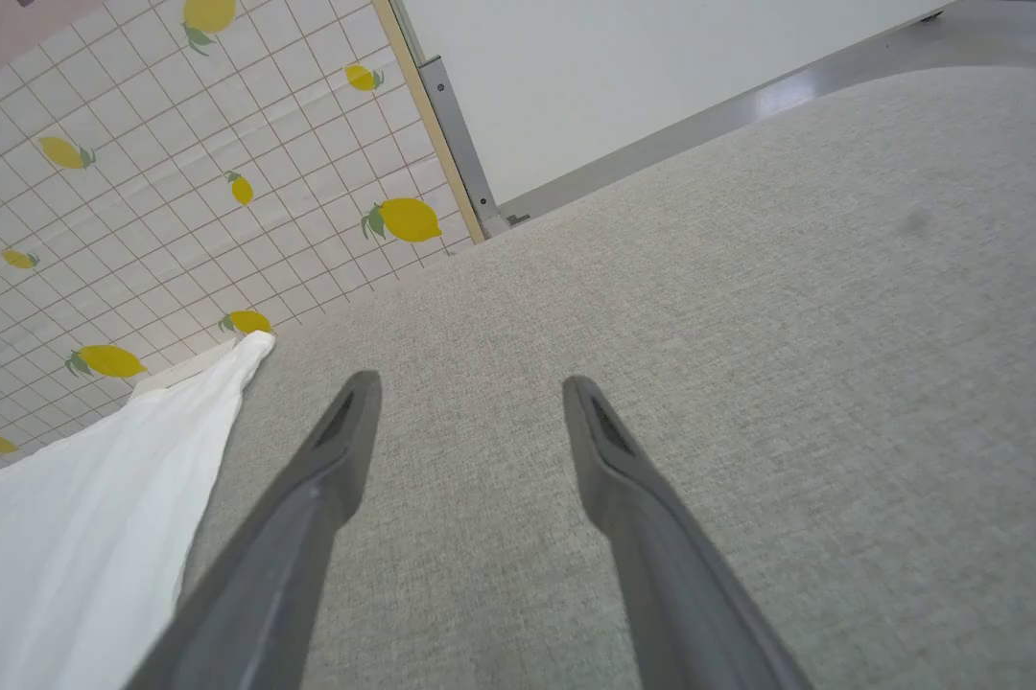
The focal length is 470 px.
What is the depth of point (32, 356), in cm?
79.8
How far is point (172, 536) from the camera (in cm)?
18.5
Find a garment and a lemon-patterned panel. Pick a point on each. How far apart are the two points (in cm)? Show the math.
Garment: at (33, 538), depth ≈ 22.8 cm
Lemon-patterned panel: at (80, 193), depth ≈ 65.9 cm
Gap in the image plane ≈ 45.3 cm
Depth gap = 65.9 - 22.8 = 43.1 cm
Distance = √(gap in the image plane² + depth gap²) = √(45.3² + 43.1²) = 62.5 cm
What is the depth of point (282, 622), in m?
0.06
